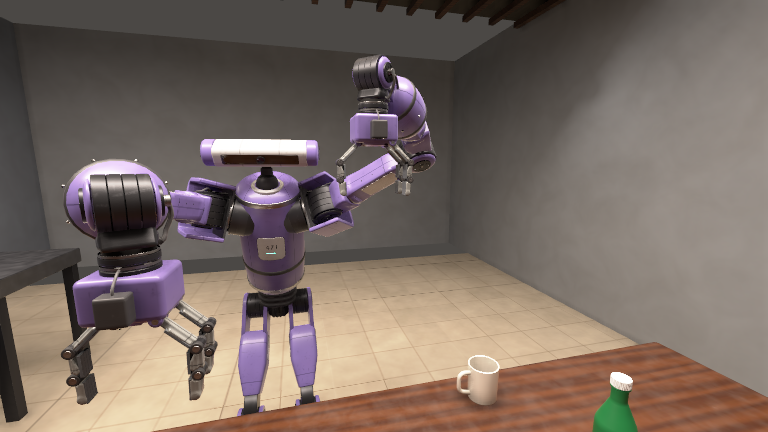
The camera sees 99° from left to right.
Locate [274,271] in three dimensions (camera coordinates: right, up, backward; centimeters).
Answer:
(-39.2, -19.9, -118.2)

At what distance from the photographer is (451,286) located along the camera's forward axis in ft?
12.343

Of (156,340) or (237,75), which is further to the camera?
(237,75)

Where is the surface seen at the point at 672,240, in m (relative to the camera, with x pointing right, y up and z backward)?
(2.027, -0.172, -2.319)

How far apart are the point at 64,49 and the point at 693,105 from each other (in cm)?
635.6

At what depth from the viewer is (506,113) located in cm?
407.1

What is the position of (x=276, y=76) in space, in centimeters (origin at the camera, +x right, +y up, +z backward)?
(-152.4, 197.7, -467.7)

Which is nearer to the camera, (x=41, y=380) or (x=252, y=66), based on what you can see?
(x=41, y=380)

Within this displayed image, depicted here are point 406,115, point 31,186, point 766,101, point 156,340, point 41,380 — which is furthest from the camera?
point 31,186

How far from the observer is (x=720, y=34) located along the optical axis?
79.32 inches

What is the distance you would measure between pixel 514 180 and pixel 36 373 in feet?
14.841

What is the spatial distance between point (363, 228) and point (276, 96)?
2.347 meters

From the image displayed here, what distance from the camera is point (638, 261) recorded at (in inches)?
100.68

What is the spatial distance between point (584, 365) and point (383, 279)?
304.1 centimetres

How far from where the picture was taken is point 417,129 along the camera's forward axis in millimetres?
796

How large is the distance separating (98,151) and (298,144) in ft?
15.742

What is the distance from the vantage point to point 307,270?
4.304m

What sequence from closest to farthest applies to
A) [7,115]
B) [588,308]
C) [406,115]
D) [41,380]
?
[406,115] → [41,380] → [588,308] → [7,115]

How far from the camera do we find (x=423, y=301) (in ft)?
11.010

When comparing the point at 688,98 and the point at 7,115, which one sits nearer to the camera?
the point at 688,98

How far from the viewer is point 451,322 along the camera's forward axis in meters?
2.918

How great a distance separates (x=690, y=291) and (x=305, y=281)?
344.7 centimetres

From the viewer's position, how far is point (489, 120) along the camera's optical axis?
443.1 cm
